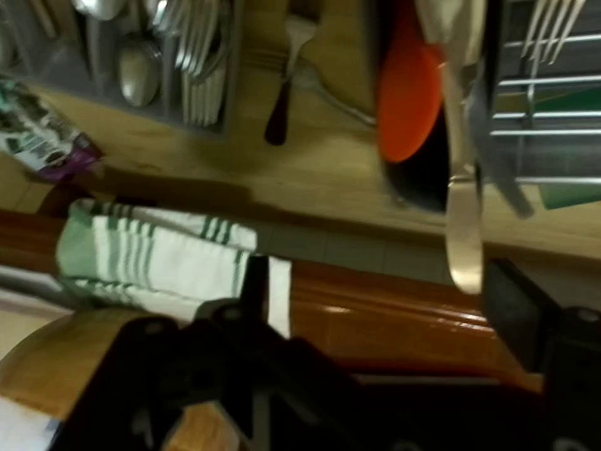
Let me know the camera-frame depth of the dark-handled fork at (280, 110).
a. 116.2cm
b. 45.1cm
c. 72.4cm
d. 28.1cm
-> b. 45.1cm
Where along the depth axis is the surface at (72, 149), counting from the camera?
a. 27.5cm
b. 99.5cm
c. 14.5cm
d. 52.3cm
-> d. 52.3cm
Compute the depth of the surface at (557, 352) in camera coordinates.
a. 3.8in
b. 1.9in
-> a. 3.8in
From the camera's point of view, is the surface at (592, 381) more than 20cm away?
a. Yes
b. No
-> b. No
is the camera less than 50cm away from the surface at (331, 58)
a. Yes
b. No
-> a. Yes
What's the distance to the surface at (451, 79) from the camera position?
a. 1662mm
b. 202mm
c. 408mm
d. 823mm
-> b. 202mm
